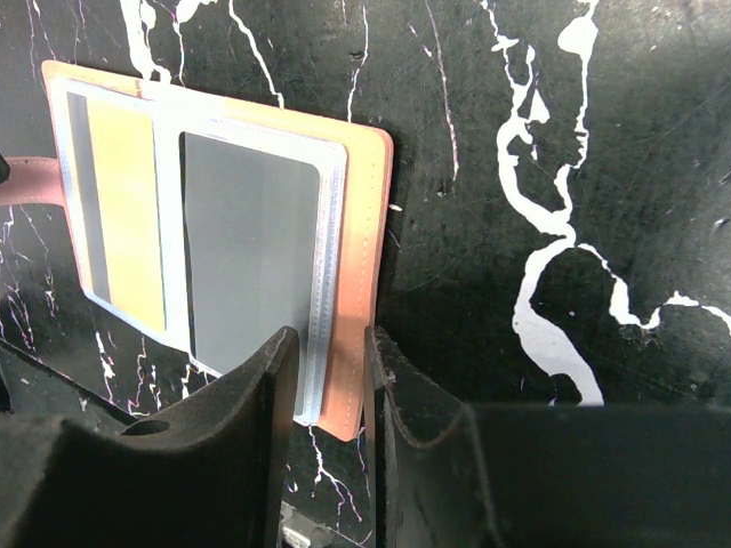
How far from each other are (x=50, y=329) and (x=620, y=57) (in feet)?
0.99

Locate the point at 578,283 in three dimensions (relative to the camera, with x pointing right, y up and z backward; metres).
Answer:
(0.049, -0.002, -0.116)

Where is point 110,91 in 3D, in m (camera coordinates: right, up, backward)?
(-0.087, 0.062, -0.166)

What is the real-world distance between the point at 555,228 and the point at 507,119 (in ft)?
0.09

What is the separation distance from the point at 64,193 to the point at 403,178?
0.15 m

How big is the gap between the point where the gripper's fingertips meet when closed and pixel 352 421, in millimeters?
34

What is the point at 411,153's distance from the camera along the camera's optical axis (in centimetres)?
12.8

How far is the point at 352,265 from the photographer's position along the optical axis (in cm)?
14.1

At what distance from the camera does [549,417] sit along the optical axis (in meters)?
0.03

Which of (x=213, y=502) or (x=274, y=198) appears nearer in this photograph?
(x=213, y=502)

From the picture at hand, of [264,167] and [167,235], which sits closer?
[264,167]

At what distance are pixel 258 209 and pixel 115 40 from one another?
0.09 m

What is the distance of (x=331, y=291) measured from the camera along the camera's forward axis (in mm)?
146

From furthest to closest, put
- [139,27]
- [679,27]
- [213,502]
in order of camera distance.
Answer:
[139,27]
[679,27]
[213,502]

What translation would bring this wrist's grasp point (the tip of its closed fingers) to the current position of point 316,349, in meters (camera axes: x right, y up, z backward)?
(-0.004, -0.005, -0.007)

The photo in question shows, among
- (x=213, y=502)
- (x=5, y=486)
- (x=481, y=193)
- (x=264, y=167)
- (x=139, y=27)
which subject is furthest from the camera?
(x=139, y=27)

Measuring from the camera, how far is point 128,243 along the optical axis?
18.8cm

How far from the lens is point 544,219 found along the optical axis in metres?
0.12

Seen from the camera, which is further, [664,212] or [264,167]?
[264,167]

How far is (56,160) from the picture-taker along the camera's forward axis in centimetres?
20.8

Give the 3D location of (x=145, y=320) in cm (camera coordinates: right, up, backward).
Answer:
(-9.0, -1.9, -20.0)

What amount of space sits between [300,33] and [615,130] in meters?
0.08

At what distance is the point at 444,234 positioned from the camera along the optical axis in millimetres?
130

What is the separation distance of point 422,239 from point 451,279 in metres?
0.01

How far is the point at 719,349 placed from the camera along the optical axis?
0.10 m

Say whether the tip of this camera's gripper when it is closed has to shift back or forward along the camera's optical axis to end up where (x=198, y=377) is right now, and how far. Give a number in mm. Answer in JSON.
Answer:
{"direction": "forward", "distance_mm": 64}

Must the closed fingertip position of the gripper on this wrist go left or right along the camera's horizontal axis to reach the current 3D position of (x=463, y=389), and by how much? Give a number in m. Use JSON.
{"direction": "right", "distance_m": 0.039}
